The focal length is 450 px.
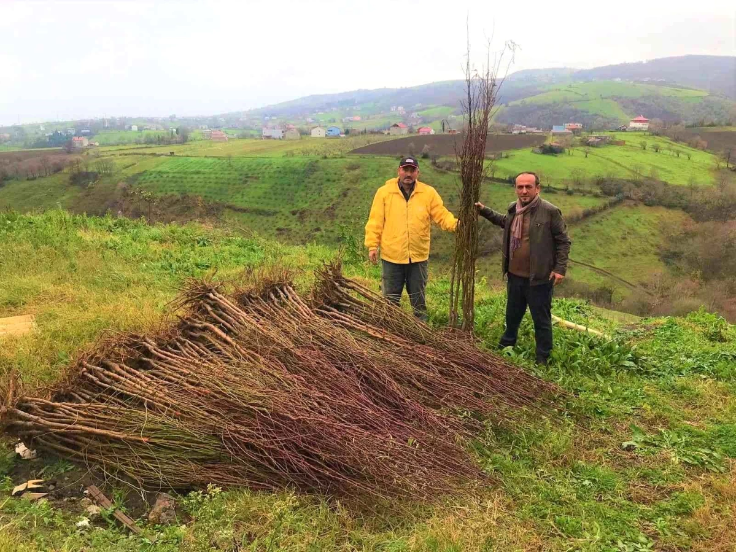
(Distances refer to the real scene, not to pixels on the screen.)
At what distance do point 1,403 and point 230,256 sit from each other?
5400 mm

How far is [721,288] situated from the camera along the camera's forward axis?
23859 mm

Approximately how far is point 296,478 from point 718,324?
18.8ft

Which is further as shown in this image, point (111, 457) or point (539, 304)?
point (539, 304)

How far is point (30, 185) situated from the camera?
44.5 metres

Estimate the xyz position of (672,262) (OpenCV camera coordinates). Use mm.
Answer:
(21293, -948, 31705)

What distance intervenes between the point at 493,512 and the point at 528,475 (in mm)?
441

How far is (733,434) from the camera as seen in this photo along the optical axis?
3215 mm

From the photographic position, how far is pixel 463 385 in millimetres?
3573

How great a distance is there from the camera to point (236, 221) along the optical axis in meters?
12.4

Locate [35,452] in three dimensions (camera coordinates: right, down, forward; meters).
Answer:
(-2.20, 1.17, 2.99)

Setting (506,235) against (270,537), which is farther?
(506,235)

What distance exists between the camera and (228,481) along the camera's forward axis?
2.66 m

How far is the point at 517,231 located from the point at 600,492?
224 cm

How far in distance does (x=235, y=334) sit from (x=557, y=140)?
189 feet

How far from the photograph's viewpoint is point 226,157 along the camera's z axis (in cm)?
5930

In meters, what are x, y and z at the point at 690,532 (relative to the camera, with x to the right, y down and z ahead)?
(1.72, 1.37, 2.42)

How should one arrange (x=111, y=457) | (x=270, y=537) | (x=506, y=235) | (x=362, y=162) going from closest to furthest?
(x=270, y=537) < (x=111, y=457) < (x=506, y=235) < (x=362, y=162)

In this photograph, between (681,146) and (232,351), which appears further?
(681,146)

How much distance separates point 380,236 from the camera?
466cm

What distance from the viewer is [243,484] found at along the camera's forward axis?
8.67ft

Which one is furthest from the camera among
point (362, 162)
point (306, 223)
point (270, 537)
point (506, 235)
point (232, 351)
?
point (362, 162)

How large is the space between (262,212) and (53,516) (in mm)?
42678
